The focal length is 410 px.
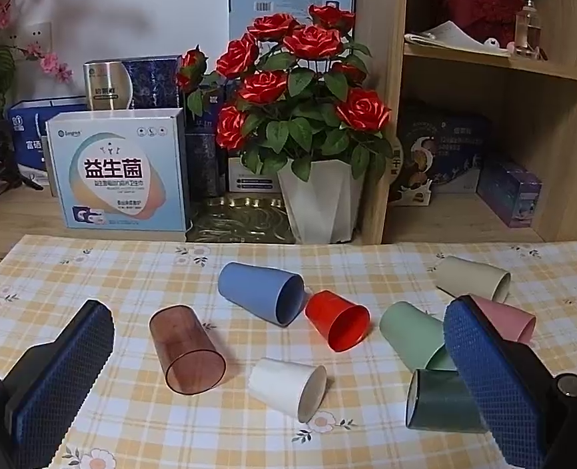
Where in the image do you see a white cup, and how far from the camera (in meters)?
[287, 388], 0.391 meters

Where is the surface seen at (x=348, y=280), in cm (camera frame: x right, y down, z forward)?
(9.4, 7.4, 63.9)

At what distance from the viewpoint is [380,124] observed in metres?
0.56

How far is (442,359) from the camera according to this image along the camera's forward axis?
1.548 feet

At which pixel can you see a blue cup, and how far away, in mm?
[260, 291], 522 mm

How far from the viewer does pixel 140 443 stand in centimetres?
36.9

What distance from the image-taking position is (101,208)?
2.510 feet

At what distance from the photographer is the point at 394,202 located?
0.91 meters

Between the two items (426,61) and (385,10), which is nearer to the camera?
(385,10)

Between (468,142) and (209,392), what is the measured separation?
0.82 meters

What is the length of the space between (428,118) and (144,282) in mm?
649

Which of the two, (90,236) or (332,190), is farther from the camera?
(90,236)

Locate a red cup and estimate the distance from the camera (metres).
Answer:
[336,320], 0.527 metres

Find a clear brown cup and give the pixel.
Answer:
(185, 348)

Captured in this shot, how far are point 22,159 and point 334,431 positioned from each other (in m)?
0.98

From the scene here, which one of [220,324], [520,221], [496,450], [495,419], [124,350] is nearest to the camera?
[495,419]

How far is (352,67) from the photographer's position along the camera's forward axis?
0.56 metres

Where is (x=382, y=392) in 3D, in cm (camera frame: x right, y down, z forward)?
(10.9, 18.6, 44.7)

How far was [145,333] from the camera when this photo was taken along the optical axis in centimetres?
51.5

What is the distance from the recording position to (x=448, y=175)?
95.8 cm

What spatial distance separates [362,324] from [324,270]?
0.16 m

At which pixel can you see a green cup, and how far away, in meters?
(412,333), 0.457 meters
